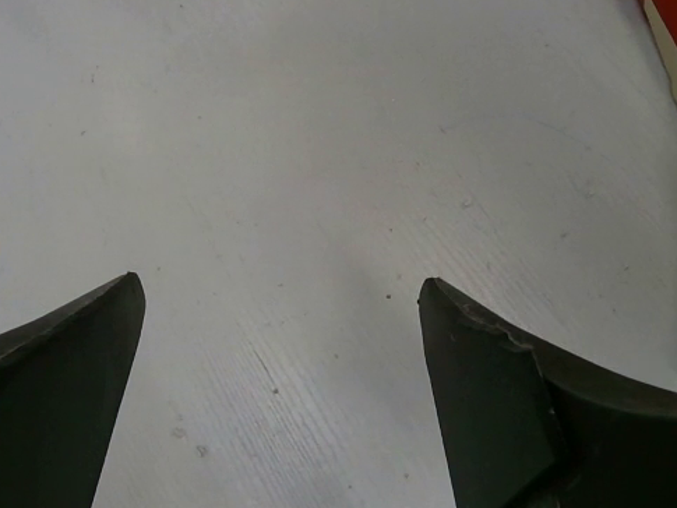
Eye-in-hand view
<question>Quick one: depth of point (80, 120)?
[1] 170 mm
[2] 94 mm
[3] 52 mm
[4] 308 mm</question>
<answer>[4] 308 mm</answer>
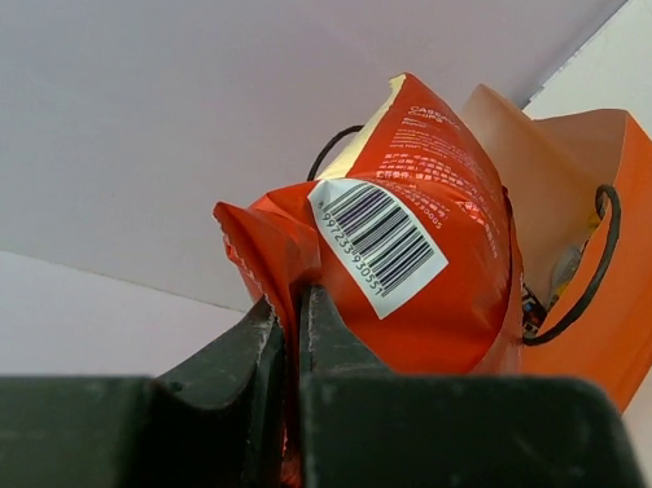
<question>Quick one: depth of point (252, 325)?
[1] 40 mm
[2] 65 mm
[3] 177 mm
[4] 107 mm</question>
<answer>[4] 107 mm</answer>
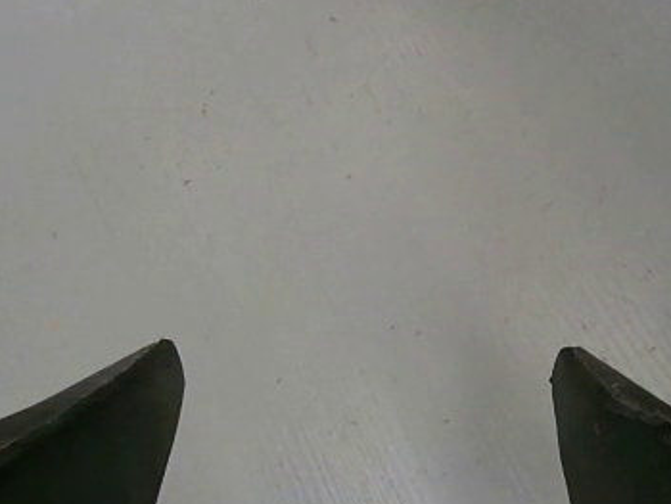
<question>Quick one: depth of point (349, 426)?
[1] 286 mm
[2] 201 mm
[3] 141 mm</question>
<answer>[1] 286 mm</answer>
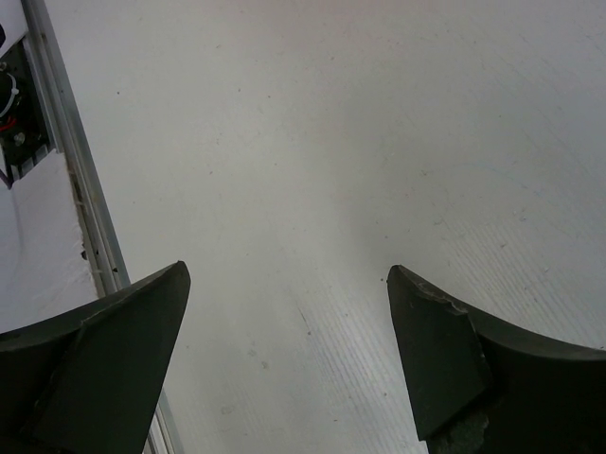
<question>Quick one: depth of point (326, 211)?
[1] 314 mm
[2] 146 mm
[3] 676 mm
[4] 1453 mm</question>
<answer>[1] 314 mm</answer>
